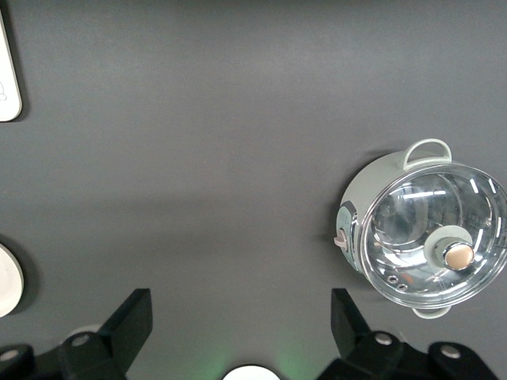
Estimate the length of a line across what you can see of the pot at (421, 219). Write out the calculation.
True size ≈ 26.8 cm
Edges: (364, 168), (488, 283)
Size in pixels = √((488 − 364)² + (283 − 168)²) = 169 px
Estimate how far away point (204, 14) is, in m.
0.506
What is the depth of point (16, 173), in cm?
57.6
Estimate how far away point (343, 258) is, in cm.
62.4
